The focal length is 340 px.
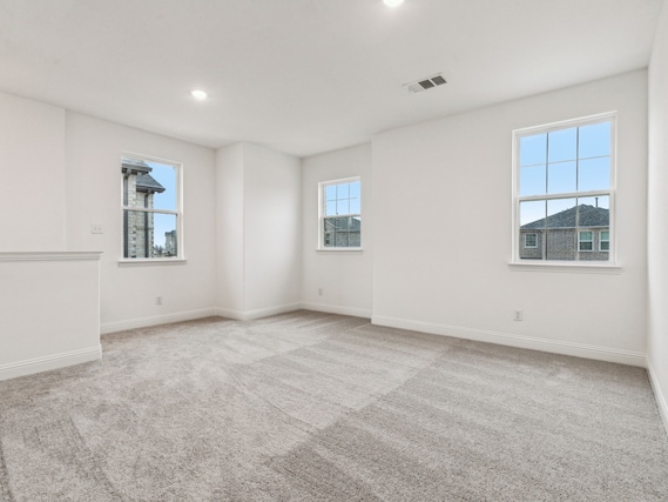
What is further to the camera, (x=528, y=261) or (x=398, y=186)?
(x=398, y=186)

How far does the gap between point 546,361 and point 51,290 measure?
15.2ft

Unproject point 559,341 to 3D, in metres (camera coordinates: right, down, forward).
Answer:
(2.31, 0.93, 3.64)

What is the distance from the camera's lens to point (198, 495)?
1.47m

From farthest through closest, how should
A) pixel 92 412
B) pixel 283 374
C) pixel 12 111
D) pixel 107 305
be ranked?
pixel 107 305 > pixel 12 111 > pixel 283 374 > pixel 92 412

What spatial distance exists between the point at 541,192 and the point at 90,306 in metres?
4.78

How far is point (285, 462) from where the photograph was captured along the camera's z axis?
5.67 feet

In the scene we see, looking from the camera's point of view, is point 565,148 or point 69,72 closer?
point 69,72

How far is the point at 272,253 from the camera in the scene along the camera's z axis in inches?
225

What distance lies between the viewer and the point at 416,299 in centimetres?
460

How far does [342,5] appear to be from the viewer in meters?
2.35

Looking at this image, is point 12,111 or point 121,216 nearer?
point 12,111

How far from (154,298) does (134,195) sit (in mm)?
1464

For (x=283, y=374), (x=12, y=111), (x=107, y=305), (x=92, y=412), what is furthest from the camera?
(x=107, y=305)

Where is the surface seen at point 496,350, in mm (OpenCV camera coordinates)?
(1713, 1060, 3728)

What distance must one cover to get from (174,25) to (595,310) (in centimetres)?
447

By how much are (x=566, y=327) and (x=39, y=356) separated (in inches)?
196

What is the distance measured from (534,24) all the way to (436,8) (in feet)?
2.62

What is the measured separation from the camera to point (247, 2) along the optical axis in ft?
7.56

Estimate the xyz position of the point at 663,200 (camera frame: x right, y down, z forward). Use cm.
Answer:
(217, -33, 236)

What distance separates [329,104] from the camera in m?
3.94

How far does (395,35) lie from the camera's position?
2701 mm

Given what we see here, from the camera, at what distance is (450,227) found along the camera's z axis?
4336 mm
